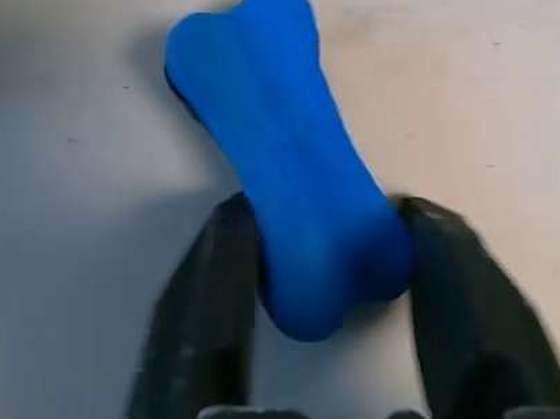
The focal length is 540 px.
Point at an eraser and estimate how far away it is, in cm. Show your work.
Position in the image: (288, 139)
Endpoints: (226, 12), (351, 306)
Size in the image = √((351 − 226)² + (306 − 12)²) = 319 px
True size ≈ 7.0 cm
Depth = focal length × true size / size in the image = 540 × 7.0 / 319 = 11.8 cm
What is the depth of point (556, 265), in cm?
13.6
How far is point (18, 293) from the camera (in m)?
0.128
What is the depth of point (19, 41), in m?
0.133
